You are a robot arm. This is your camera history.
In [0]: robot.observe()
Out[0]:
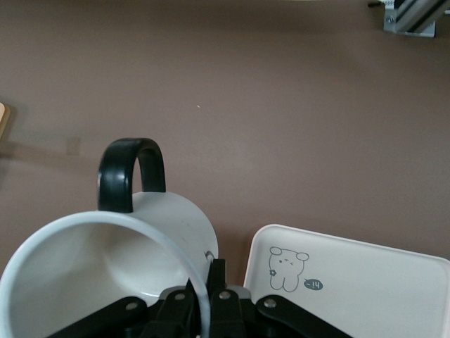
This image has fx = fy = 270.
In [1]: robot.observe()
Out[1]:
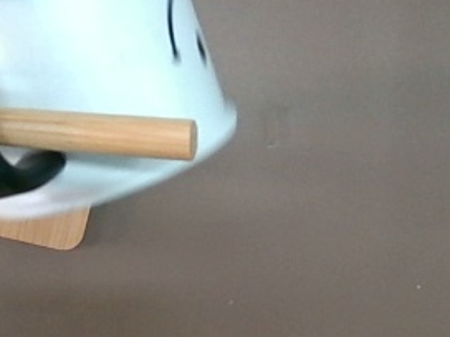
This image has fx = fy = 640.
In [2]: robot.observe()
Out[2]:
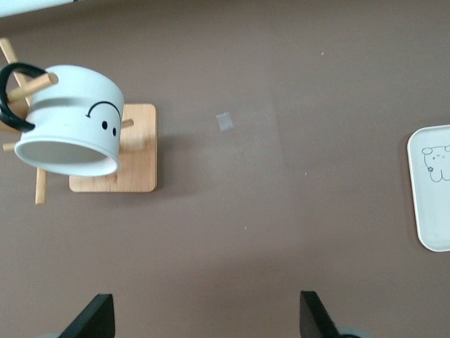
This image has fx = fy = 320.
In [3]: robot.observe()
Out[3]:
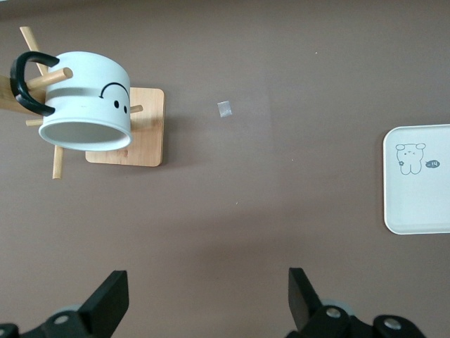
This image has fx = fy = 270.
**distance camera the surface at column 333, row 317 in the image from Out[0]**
40.4cm.

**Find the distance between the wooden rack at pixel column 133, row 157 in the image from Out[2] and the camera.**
57.7cm.

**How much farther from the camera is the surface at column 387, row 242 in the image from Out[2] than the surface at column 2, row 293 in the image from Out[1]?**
8.9cm.

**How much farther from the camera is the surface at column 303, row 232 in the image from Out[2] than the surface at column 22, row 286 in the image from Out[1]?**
9.5cm.

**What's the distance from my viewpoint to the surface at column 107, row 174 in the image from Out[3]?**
57.7cm.

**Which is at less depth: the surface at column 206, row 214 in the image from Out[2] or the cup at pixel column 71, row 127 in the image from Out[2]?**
The cup at pixel column 71, row 127 in the image from Out[2].

